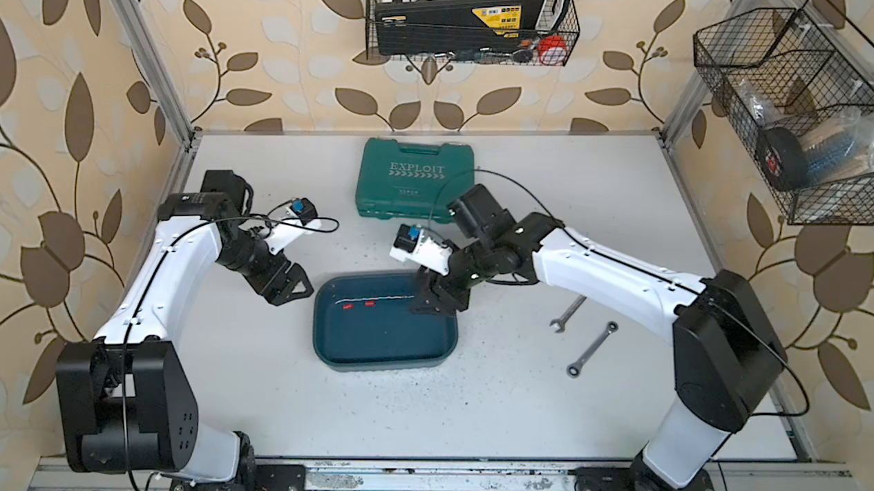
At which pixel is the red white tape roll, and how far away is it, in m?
(553, 48), 0.875 m
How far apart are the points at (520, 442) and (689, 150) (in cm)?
80.2
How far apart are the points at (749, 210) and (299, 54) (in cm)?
97.5
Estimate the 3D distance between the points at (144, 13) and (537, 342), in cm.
99.3
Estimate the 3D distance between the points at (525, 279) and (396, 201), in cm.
43.8
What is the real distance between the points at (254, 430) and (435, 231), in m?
0.46
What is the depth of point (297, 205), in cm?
76.0
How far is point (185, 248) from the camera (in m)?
0.55
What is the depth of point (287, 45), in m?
1.07
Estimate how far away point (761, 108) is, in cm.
74.0
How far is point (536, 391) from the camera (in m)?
0.85
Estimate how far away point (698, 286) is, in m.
0.49
